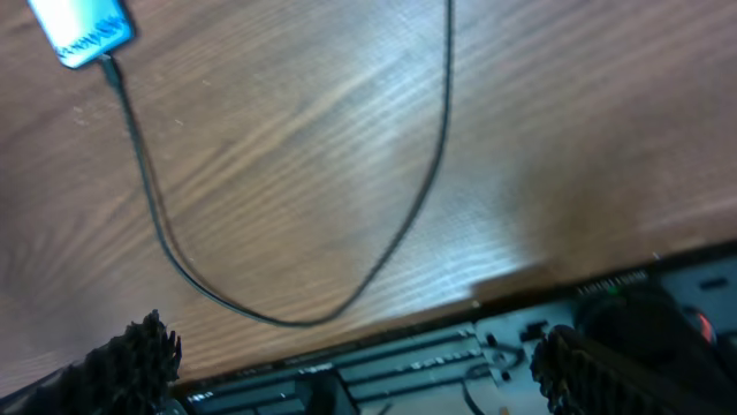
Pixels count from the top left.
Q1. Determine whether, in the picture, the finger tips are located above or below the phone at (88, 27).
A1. below

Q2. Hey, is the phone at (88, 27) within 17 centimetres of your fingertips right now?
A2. no

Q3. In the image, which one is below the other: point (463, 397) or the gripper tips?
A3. point (463, 397)

